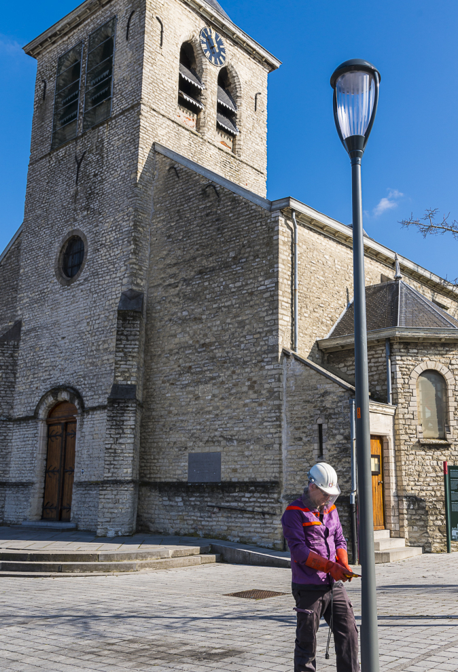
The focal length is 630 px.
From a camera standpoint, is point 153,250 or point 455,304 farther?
point 455,304

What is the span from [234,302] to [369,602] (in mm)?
11563

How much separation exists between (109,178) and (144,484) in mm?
8854

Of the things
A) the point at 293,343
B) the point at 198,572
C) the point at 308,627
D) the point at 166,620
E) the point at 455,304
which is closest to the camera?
the point at 308,627

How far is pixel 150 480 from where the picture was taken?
646 inches

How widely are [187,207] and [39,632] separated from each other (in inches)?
474

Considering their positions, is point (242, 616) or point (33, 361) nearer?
point (242, 616)

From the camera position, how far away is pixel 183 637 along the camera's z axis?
6628 millimetres

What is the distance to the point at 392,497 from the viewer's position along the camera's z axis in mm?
13866

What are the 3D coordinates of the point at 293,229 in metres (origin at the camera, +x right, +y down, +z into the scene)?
(1.57, -2.58, 15.07)

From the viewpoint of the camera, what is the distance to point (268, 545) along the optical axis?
44.5ft

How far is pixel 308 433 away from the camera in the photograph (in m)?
13.4

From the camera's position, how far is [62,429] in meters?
18.6

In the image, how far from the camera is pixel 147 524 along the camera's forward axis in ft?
53.3

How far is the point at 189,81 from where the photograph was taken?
20.0 meters

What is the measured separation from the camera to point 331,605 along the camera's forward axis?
4.22 meters

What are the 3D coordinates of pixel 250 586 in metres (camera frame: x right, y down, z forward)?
(0.34, 3.92, 9.95)

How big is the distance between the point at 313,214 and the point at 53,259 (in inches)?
354

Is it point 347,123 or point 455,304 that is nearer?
point 347,123

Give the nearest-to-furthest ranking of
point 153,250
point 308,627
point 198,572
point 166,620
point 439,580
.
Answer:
1. point 308,627
2. point 166,620
3. point 439,580
4. point 198,572
5. point 153,250

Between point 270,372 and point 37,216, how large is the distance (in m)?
11.5

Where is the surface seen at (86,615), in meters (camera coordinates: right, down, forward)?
(-1.73, 3.41, 7.89)

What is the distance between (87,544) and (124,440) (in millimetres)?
2781
